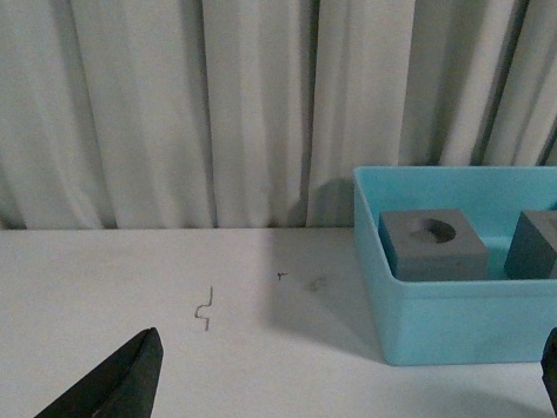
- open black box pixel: no open black box visible
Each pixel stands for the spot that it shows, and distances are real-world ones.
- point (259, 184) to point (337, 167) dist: 10.2 centimetres
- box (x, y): (489, 317)
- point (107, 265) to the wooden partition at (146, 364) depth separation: can't see any wooden partition
